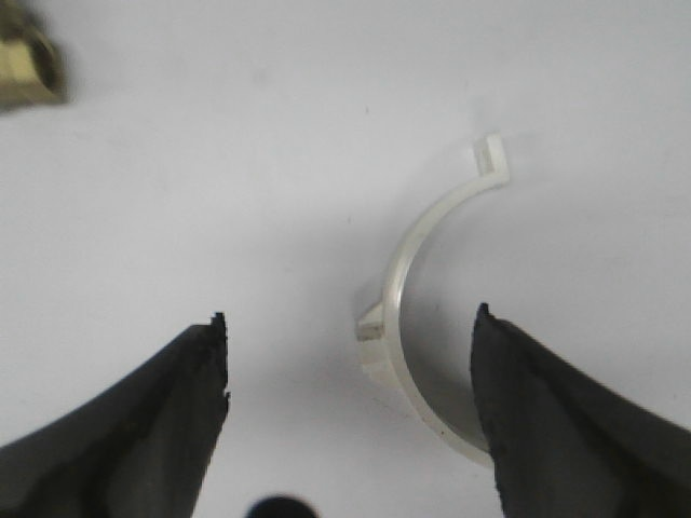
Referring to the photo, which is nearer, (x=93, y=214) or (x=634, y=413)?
(x=634, y=413)

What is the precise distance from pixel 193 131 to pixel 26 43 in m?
0.068

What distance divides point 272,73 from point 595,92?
0.468 ft

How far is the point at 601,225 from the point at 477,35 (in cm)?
10.0

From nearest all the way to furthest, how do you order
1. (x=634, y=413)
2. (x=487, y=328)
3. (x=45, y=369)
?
(x=634, y=413) < (x=487, y=328) < (x=45, y=369)

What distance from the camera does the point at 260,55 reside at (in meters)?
0.232

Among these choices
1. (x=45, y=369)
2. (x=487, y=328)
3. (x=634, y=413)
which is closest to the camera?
(x=634, y=413)

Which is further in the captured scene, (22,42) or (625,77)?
(625,77)

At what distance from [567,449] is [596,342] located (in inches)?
6.73

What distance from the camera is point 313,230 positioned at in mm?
230

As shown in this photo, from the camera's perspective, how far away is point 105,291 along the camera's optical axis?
8.92 inches

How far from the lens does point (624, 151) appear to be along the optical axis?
0.772 feet

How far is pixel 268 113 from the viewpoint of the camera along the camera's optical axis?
0.231 metres

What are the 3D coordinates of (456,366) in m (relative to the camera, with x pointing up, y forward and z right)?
(-0.056, 0.227, 0.047)

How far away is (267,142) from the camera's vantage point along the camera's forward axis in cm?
23.1

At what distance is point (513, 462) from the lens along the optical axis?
0.098m

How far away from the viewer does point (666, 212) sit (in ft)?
0.770

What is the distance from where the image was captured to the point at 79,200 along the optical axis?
228 mm

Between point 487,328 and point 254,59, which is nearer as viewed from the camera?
point 487,328

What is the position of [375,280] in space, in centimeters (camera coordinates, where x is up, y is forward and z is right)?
(-2.0, 23.0, 1.2)

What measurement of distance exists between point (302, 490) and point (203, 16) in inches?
8.15

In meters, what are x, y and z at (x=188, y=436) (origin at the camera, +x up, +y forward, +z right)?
(-0.036, 0.095, -0.028)

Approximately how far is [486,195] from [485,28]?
0.074 metres
